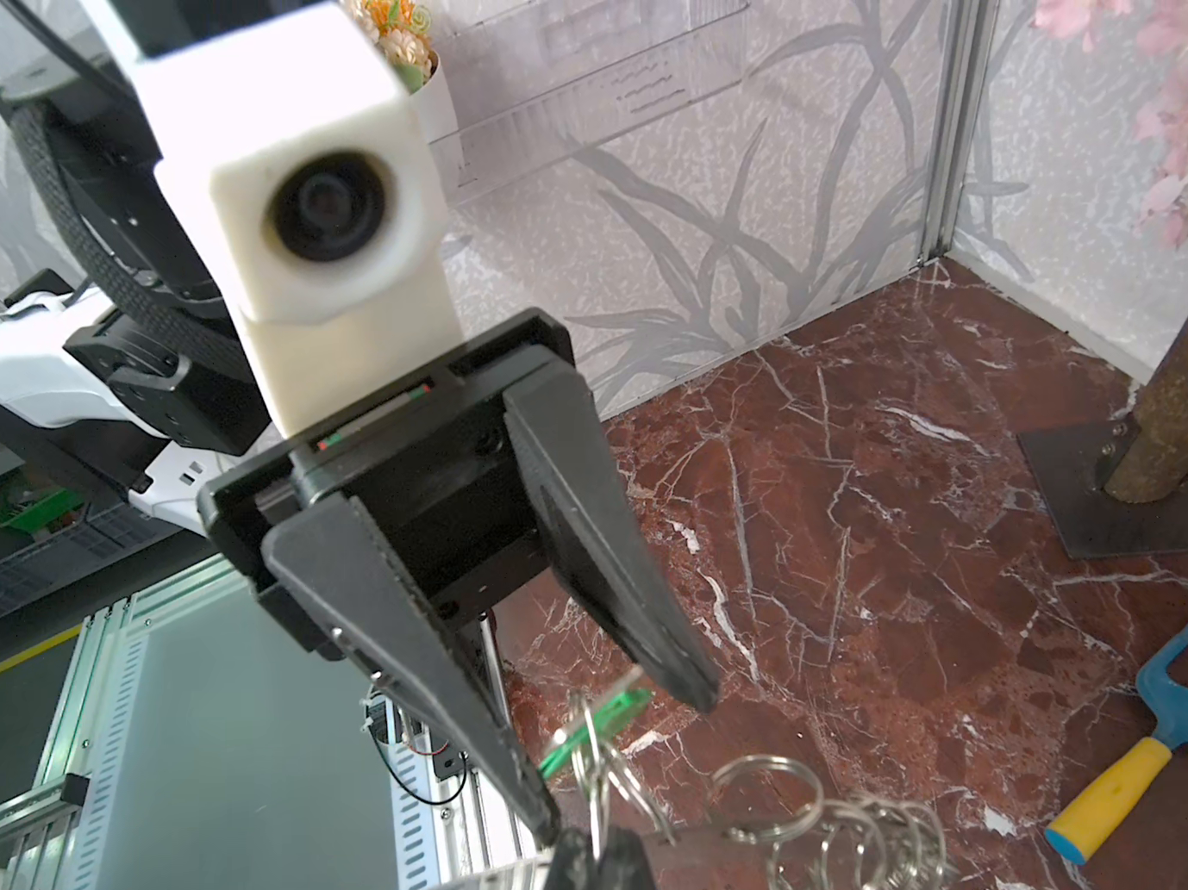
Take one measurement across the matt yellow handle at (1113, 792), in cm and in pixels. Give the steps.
Actual span ≈ 10.6 cm
Edge pixels: (1059, 853), (1160, 742)
Span in pixels = √((1160 − 1059)² + (853 − 742)²) = 150 px
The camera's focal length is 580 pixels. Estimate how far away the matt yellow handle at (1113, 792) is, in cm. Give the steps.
Depth = focal length × actual span ÷ span in pixels = 580 × 10.6 ÷ 150 = 41.0 cm
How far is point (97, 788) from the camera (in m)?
0.676
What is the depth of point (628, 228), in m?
0.689
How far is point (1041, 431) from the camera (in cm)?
58.2
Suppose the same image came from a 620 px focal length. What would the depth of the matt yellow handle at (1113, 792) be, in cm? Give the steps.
Depth = focal length × actual span ÷ span in pixels = 620 × 10.6 ÷ 150 = 43.8 cm
